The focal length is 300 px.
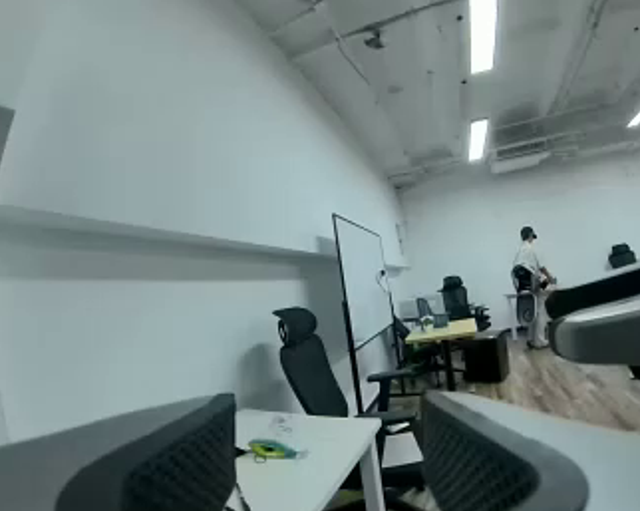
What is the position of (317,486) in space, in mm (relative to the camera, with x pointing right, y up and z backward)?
(-10, -532, -596)

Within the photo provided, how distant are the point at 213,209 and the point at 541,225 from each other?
206.45 inches

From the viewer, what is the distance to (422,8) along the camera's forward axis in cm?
169.8

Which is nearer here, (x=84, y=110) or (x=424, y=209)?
(x=84, y=110)

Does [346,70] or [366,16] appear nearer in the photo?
[366,16]

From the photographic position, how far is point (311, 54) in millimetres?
2149

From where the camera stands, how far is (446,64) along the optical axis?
2729 millimetres

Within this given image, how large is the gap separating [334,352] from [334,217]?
41.67 inches

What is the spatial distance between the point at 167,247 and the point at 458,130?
14.318 ft

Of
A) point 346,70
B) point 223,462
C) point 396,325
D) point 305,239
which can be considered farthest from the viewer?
point 396,325

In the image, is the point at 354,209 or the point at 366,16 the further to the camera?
the point at 354,209

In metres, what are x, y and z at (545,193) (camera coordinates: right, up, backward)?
(3.895, 1.054, -4.371)

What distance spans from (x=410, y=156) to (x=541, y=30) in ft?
8.565

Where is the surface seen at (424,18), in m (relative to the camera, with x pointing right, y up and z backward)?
(0.906, 2.083, -2.129)

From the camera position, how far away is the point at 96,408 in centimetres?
73.4

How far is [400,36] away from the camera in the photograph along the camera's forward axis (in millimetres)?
2315

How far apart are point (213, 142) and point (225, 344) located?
903 millimetres

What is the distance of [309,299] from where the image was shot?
6.809 feet

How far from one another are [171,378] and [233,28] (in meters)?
1.882

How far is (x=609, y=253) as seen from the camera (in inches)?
148.28

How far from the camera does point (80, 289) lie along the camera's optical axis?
2.564 feet

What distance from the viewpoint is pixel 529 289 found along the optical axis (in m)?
3.559

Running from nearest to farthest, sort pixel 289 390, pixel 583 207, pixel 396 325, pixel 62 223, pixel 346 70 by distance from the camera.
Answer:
1. pixel 62 223
2. pixel 289 390
3. pixel 346 70
4. pixel 396 325
5. pixel 583 207
